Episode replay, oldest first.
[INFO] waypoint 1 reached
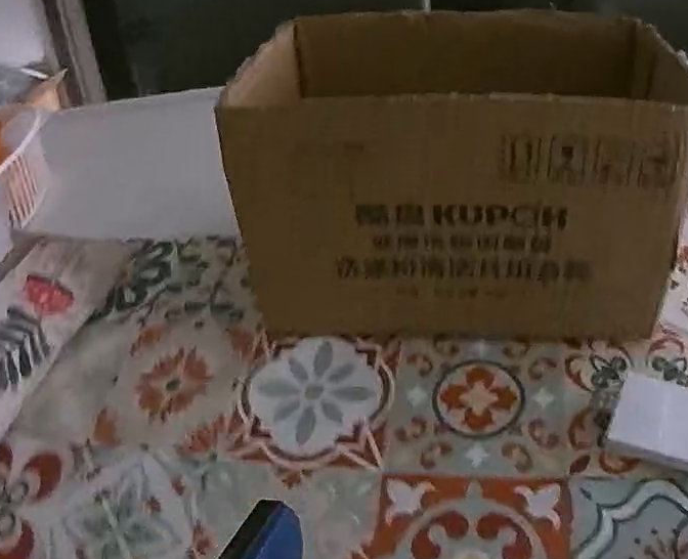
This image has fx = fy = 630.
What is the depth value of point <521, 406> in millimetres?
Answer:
318 millimetres.
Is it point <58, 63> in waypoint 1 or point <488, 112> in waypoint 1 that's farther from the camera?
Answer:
Point <58, 63> in waypoint 1.
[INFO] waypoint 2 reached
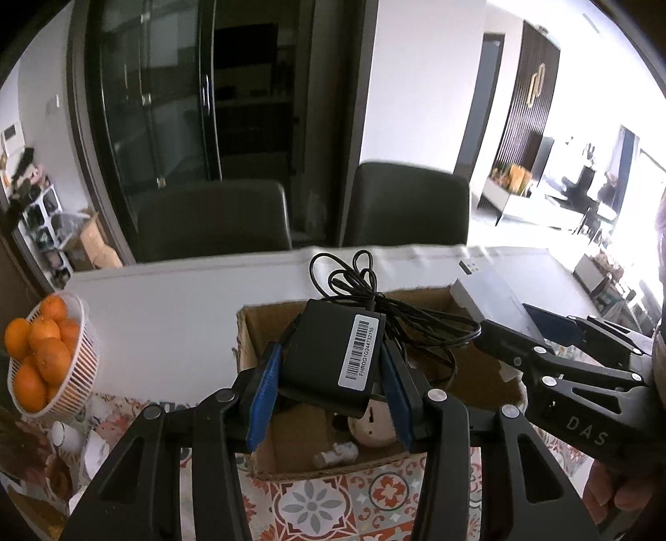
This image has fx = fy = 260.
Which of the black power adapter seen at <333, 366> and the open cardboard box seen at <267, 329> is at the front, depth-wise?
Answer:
The black power adapter.
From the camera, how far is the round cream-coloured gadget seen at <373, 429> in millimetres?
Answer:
247 millimetres.
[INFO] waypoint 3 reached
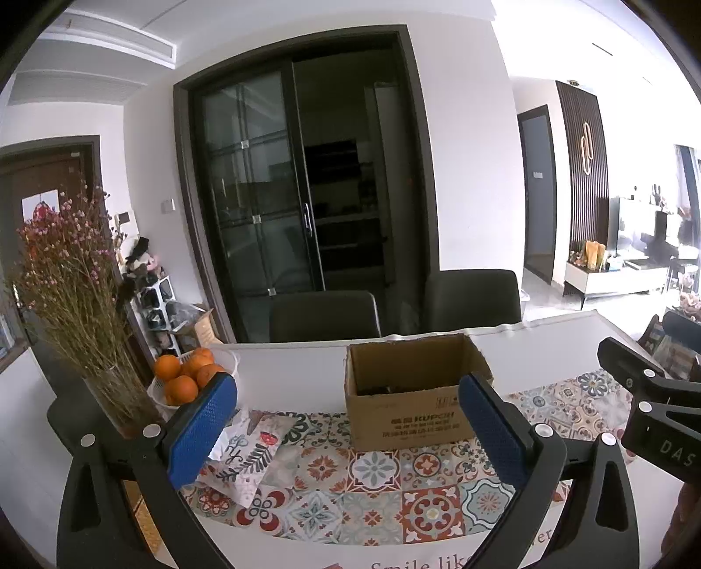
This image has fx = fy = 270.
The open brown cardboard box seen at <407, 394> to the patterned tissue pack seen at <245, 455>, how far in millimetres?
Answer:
294 millimetres.
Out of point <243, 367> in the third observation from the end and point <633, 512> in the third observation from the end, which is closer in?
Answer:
Point <633, 512> in the third observation from the end.
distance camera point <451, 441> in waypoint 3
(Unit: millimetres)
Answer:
414 millimetres.
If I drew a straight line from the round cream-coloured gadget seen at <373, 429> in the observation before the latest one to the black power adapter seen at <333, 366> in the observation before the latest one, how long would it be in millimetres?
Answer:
193 millimetres.
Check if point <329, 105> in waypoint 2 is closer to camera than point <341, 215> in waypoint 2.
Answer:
Yep.
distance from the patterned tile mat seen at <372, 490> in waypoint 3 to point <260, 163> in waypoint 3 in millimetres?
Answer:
1703 millimetres.
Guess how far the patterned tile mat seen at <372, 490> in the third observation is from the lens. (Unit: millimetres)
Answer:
358 millimetres.
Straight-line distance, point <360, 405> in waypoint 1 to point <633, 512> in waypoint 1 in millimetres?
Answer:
154 millimetres.
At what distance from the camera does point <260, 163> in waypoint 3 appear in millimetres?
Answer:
1469 millimetres.
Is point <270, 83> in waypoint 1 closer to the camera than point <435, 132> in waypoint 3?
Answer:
Yep.
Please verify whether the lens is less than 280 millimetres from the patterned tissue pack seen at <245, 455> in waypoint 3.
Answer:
Nope.
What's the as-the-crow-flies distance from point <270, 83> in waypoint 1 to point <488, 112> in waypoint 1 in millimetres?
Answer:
156 millimetres.
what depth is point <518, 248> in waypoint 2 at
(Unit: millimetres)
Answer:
605 millimetres.
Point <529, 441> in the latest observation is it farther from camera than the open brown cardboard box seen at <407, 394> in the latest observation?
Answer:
Nope.
